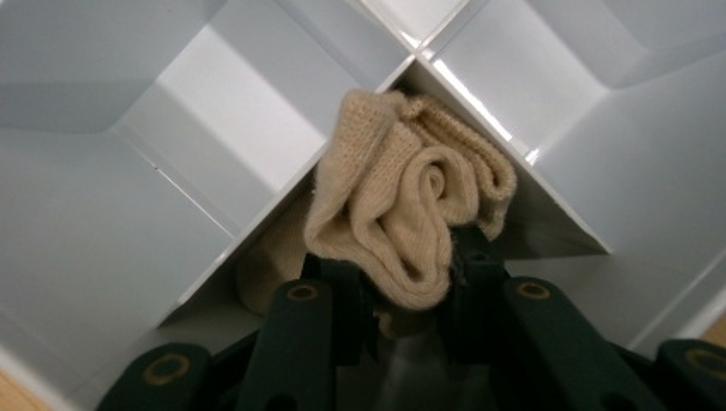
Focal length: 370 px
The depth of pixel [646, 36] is 12.3 centimeters.
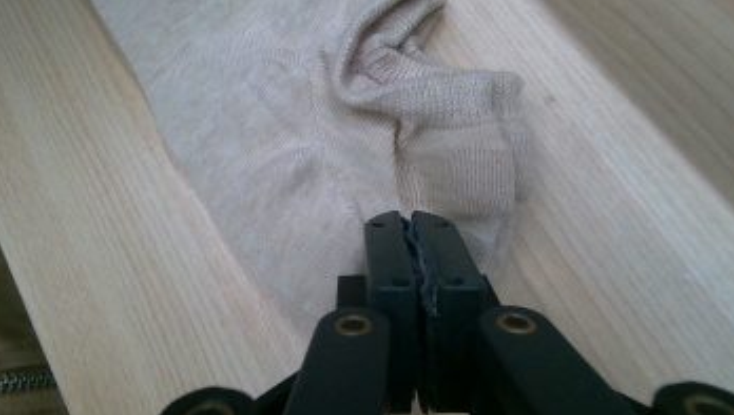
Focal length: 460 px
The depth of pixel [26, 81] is 15.5 centimeters.
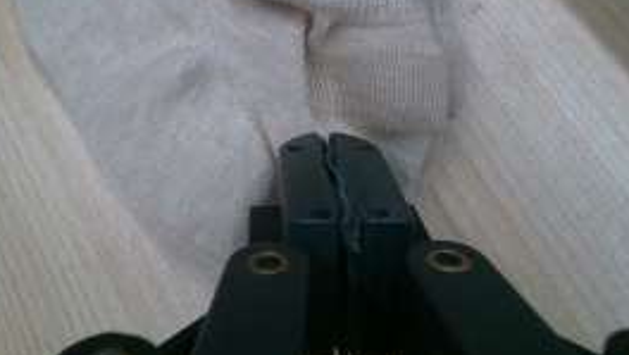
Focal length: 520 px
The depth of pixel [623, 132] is 11.4 centimeters.
